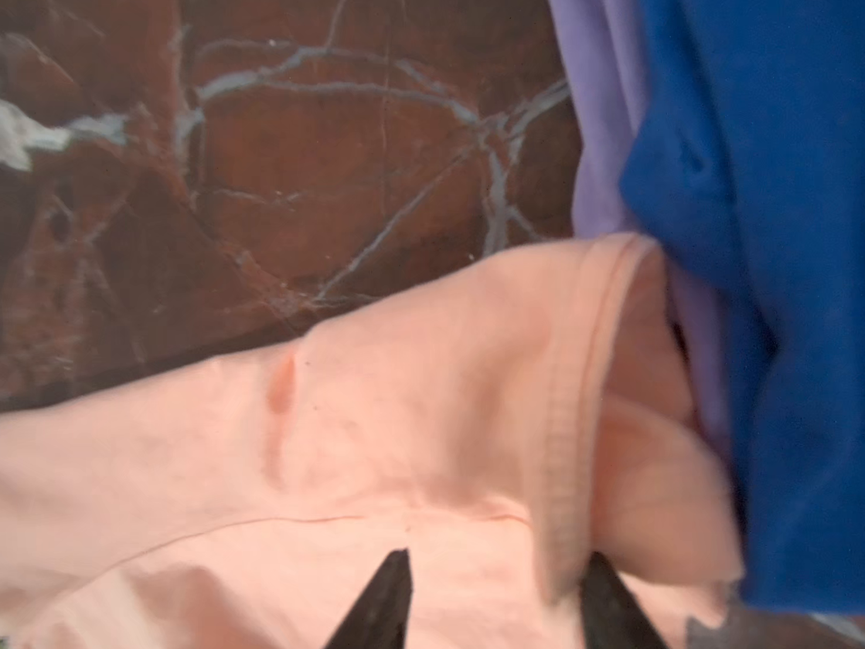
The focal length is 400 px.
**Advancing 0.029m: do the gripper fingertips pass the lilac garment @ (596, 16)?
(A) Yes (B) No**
B

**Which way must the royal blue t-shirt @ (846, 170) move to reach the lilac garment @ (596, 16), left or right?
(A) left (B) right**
A

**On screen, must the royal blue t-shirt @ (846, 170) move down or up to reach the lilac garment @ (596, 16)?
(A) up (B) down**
A

